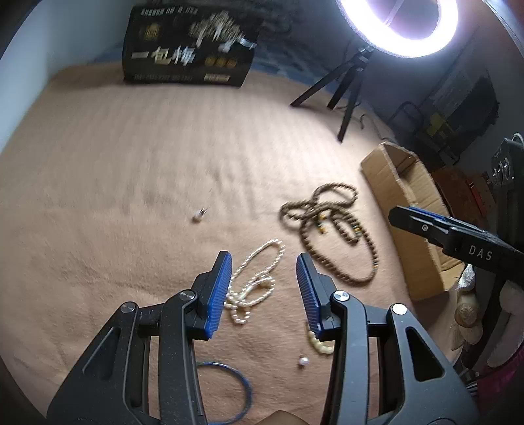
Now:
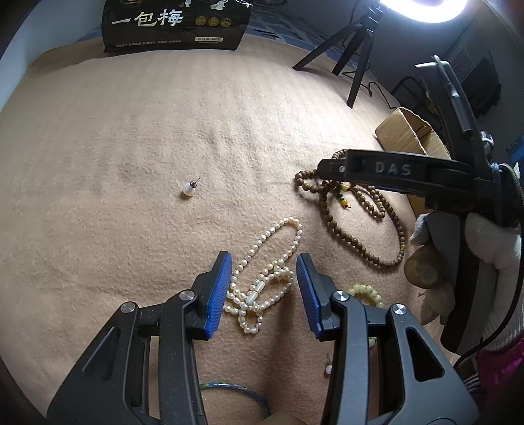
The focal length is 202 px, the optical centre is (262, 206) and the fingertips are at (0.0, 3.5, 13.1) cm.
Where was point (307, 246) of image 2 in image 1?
[287, 261]
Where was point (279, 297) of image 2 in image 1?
[263, 298]
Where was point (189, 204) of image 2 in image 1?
[199, 226]
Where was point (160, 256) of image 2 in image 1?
[176, 263]
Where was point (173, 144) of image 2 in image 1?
[186, 179]
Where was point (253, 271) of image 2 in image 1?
[244, 278]
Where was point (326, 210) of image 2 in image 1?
[305, 235]
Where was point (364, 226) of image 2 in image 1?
[339, 248]
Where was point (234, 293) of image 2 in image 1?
[229, 292]
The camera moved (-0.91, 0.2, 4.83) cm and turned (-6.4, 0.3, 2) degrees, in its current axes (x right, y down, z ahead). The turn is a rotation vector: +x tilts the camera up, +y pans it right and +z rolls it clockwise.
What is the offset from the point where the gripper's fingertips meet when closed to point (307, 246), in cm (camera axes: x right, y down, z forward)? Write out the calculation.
Match in image 1: (287, 261)
Lens distortion: small
Without the rotation = (287, 261) rotated by (6.4, -0.3, -2) degrees = (287, 237)
Shift in x = 287 - 307 = -20 px
Pixels from centre = 287 - 262 = 25 px
Depth = (focal length * move right - pixels from centre * move ahead) / shift = (202 * (-0.91) - 25 * 4.83) / (-20) = (-183.82 - 120.75) / (-20) = -304.57 / (-20) = 15.2 cm
Right of the camera = (x - centre x) * depth / focal length = (307 - 262) * 15.2 / 202 = 3.4 cm
Down from the camera = (y - centre y) * depth / focal length = (246 - 206) * 15.2 / 202 = 3.0 cm
From the fingertips = (right, down, depth) - fingertips = (3.4, 3.0, 15.2) - (0.0, 3.5, 13.1) = (3.4, -0.5, 2.1) cm
Between the fingers? no
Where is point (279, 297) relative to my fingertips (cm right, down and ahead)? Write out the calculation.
Match in image 1: (263, 298)
Lens distortion: too large to triangulate
Estimated depth ≈ 12.3 cm
Right of the camera ≈ 1.1 cm
Down from the camera ≈ 6.0 cm
From the fingertips = (right, down, depth) - fingertips = (1.1, 6.0, 12.3) - (0.0, 3.5, 13.1) = (1.1, 2.5, -0.8) cm
Between the fingers? no
